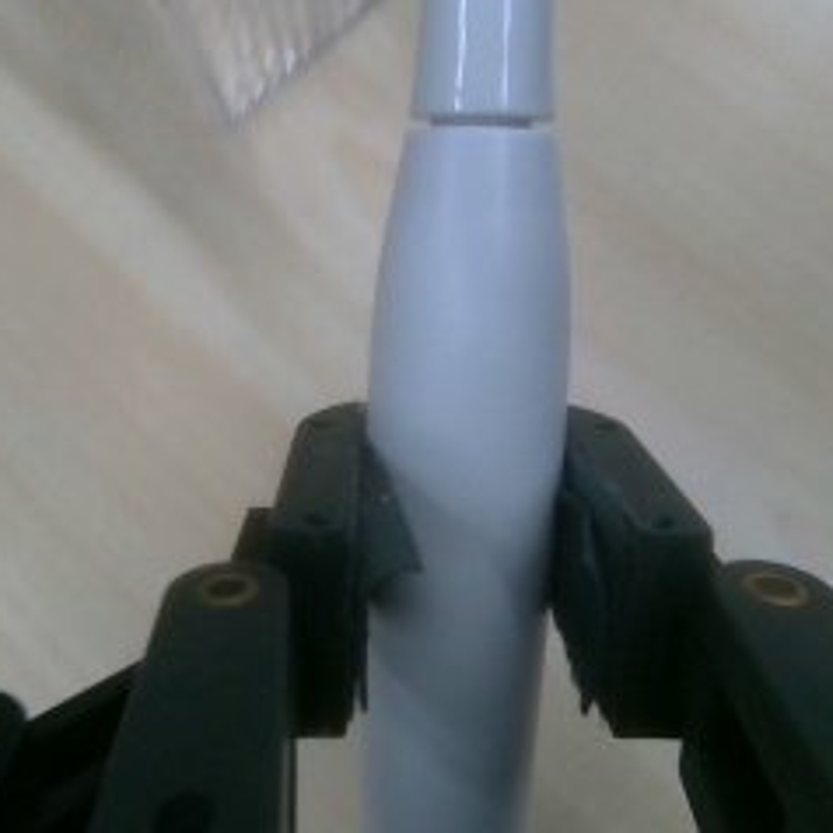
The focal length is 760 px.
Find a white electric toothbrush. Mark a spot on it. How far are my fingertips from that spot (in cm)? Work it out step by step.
Where the fingertips would meet: pixel (443, 471), depth ≈ 11.2 cm
White electric toothbrush: pixel (470, 348), depth ≈ 8.3 cm
Ahead = object depth − fingertip depth = 8.3 − 11.2 = -2.9 cm
Right of the fingertips ≈ 0.1 cm
Down from the fingertips ≈ -1.6 cm
Distance = √(ahead² + right² + down²) = √((-2.9)² + 0.1² + (-1.6)²) = 3.3 cm
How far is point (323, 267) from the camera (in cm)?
19.4
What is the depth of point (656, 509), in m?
0.077
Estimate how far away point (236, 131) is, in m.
0.202
